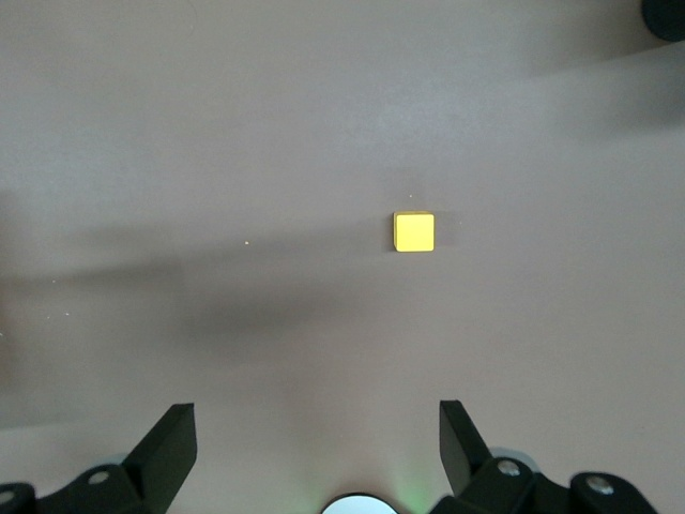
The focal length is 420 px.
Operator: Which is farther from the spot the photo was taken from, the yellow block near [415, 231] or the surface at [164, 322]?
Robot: surface at [164, 322]
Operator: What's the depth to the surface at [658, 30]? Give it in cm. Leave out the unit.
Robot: 52.2
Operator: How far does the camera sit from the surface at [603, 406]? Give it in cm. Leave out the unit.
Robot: 64.5
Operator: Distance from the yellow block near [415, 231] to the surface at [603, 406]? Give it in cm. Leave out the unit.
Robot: 42.3
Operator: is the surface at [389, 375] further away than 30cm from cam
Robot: yep
